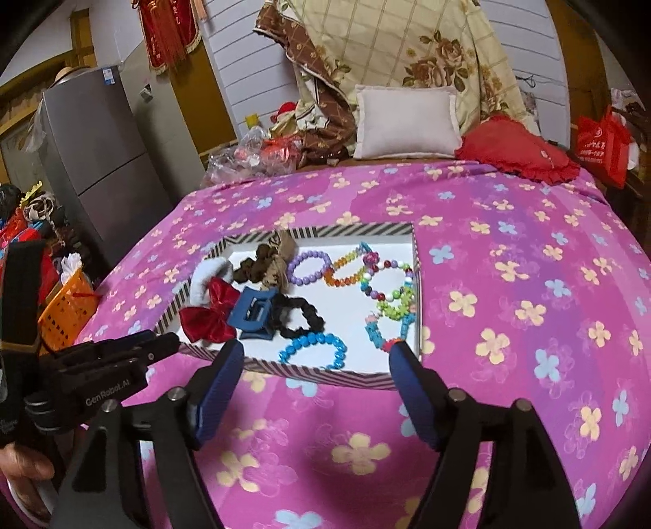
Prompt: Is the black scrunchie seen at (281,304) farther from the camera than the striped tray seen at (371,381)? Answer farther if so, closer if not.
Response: Farther.

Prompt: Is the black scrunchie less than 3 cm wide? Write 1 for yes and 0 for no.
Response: 0

